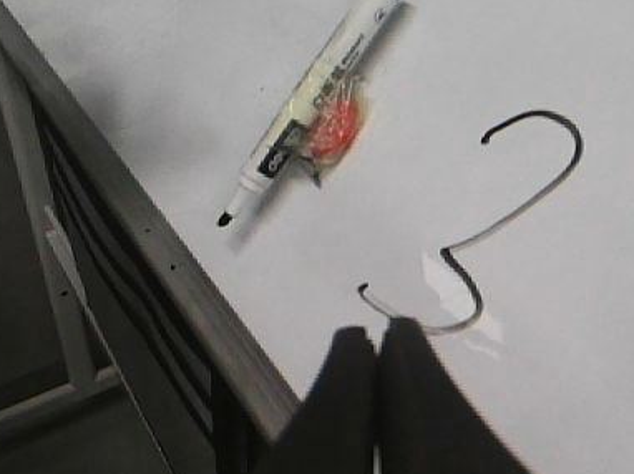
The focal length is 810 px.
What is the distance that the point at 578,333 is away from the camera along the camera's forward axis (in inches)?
10.21

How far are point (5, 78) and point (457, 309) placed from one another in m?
0.785

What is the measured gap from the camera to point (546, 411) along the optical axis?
259mm

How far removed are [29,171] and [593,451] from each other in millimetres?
898

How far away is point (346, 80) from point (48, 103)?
255 millimetres

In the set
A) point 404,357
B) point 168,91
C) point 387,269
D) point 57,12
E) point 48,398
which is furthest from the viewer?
point 48,398

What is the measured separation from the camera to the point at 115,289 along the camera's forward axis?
2.325 ft

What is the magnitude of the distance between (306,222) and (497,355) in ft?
0.367

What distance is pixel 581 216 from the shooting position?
0.270m

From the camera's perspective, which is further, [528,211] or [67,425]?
[67,425]

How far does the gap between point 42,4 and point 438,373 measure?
571 millimetres

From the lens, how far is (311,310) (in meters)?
0.336

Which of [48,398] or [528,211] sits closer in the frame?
[528,211]

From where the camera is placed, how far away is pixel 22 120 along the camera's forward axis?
38.14 inches

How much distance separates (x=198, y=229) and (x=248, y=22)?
11.7 cm

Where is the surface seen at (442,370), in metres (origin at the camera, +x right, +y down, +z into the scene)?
(0.015, 0.016, 0.096)

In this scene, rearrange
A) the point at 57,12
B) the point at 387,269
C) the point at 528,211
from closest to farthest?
the point at 528,211 < the point at 387,269 < the point at 57,12

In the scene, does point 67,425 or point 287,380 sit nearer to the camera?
point 287,380

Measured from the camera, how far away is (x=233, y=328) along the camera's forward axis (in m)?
0.359

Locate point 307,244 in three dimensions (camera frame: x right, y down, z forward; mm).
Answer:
(-4, 3, 349)

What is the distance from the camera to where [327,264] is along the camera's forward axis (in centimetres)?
33.8

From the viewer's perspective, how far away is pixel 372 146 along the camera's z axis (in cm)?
34.3

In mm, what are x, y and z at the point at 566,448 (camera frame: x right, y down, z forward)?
(77, 65, 252)
